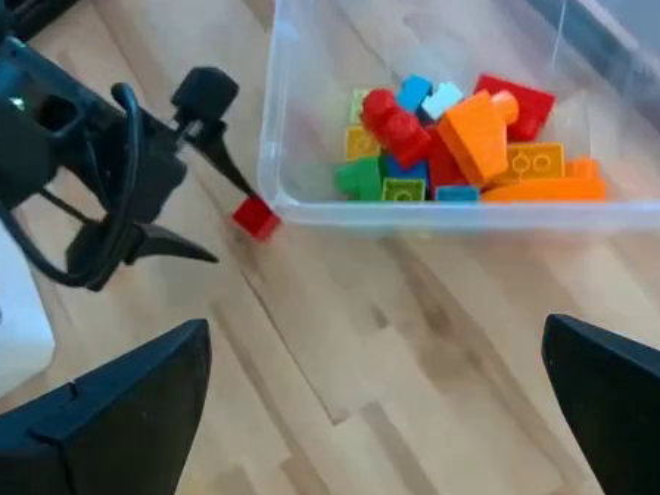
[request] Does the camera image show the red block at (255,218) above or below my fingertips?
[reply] above
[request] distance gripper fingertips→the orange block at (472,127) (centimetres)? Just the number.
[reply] 29.8
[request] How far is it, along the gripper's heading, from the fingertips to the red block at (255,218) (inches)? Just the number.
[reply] 12.7
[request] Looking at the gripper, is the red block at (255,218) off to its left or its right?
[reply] left
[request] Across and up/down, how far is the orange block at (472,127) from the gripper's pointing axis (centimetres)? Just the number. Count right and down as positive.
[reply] [8.7, -2.6]
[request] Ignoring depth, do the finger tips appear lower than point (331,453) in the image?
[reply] no
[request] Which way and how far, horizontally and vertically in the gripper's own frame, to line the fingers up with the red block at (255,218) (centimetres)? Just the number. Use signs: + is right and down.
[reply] [-9.0, 5.6]
